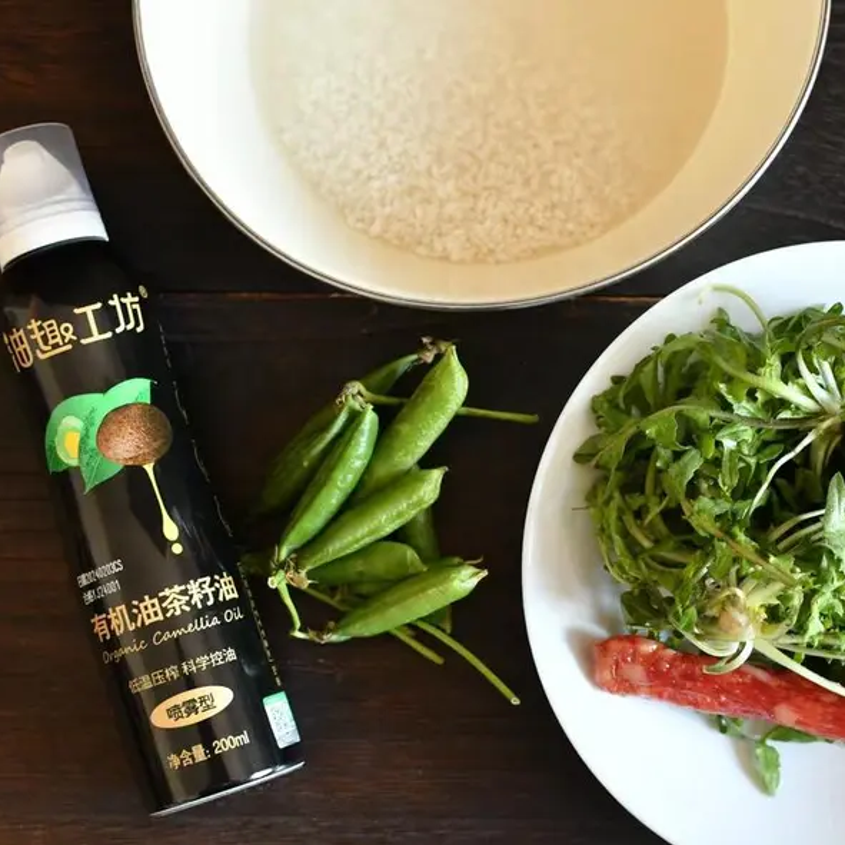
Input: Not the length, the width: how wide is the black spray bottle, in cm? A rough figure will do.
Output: 4 cm
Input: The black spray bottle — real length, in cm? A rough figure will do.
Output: 20 cm
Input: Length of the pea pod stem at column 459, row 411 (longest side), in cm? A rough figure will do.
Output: 6 cm
